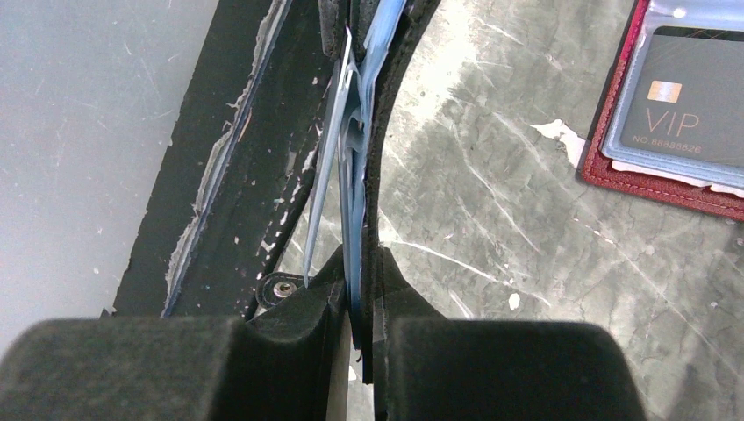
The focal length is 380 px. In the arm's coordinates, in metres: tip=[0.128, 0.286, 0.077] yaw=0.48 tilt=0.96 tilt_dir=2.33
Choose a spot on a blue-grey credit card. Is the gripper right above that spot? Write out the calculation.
Blue-grey credit card: pixel (677, 135)
Going straight down, the gripper lands at: (415, 246)
Gap right in the picture ≈ 0.120 m
Gap up in the picture ≈ 0.050 m
Picture right, in the arm's axes = (cos(yaw), sin(yaw)) = (cos(0.48), sin(0.48)) = (0.887, 0.462)
Picture up, in the arm's axes = (-sin(yaw), cos(yaw)) = (-0.462, 0.887)
Move = gap right × picture right + gap up × picture up = 0.120 × (0.887, 0.462) + 0.050 × (-0.462, 0.887) = (0.083, 0.100) m
New position = tip + move = (0.128, 0.286) + (0.083, 0.100) = (0.211, 0.386) m
Distance to move = √(0.083² + 0.100²) = 0.130 m
Lined up (within 0.02 m)? 0.130 ≥ 0.02, so no
